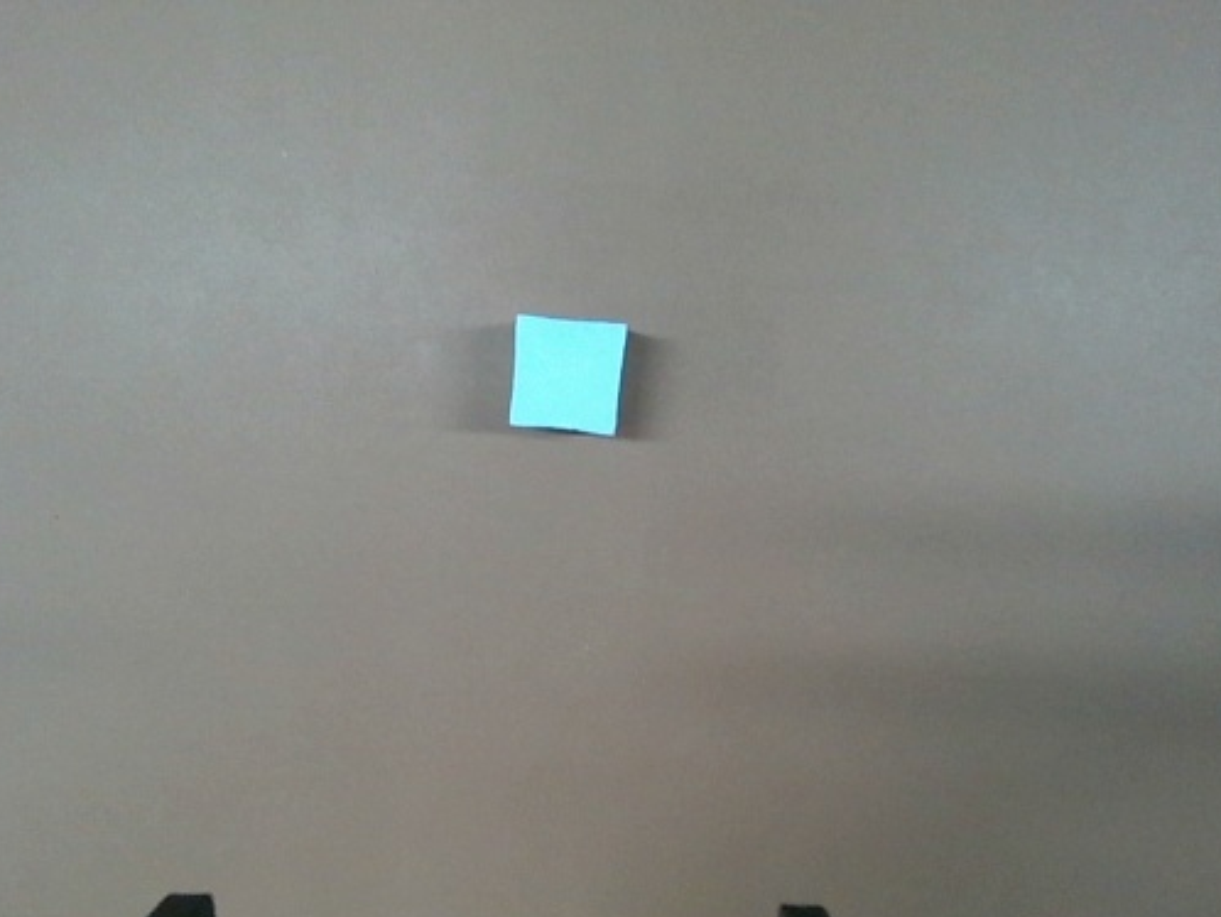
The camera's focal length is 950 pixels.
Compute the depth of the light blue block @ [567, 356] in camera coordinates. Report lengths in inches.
20.4 inches
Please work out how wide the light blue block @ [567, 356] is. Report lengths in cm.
5.7 centimeters
